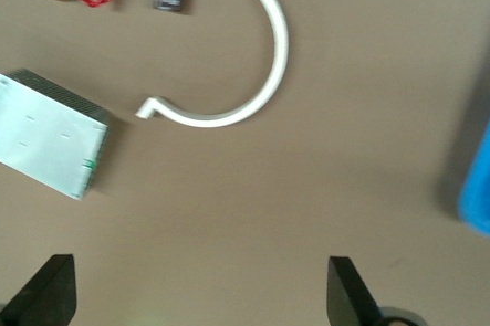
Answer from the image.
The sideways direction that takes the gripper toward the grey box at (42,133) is left.
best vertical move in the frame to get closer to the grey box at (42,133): up
